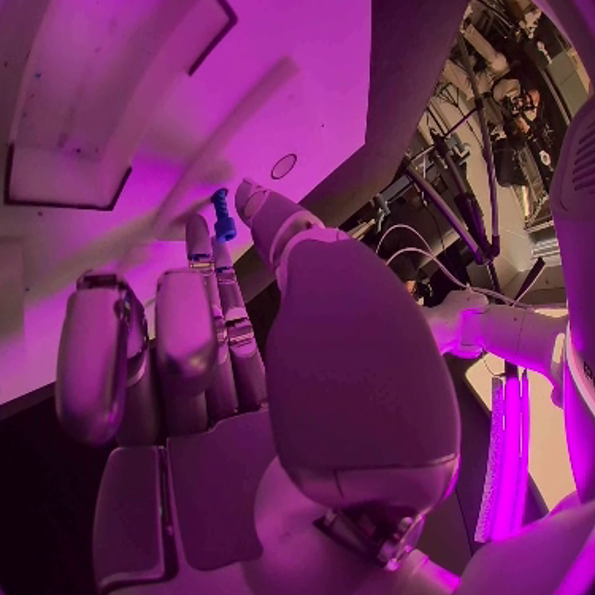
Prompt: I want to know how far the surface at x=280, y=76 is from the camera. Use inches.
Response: 3.1 inches

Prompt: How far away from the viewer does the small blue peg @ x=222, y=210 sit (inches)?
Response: 4.5 inches

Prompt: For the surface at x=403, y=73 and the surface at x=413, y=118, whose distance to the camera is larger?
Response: the surface at x=413, y=118

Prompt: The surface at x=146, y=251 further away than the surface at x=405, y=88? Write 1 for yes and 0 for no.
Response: 0

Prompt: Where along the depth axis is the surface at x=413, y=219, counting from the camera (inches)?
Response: 54.1 inches

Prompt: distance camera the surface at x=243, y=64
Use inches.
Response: 2.5 inches

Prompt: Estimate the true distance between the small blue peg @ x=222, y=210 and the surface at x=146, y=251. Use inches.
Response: 2.4 inches

